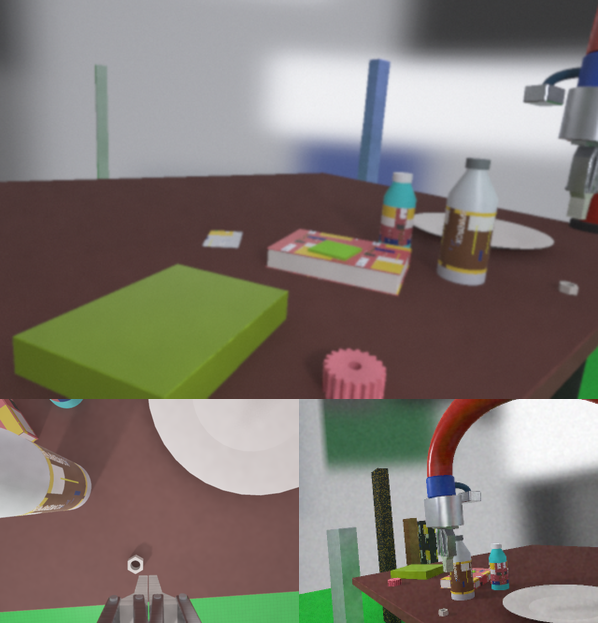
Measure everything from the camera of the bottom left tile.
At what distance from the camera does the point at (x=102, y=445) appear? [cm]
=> About 23.8 centimetres from the camera.
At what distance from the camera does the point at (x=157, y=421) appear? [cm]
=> About 21.8 centimetres from the camera.
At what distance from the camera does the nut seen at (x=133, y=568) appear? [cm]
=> About 24.0 centimetres from the camera.
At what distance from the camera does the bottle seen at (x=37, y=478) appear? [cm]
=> About 12.9 centimetres from the camera.
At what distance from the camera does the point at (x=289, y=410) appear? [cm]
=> About 22.8 centimetres from the camera.
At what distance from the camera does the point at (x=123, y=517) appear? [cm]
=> About 24.2 centimetres from the camera.
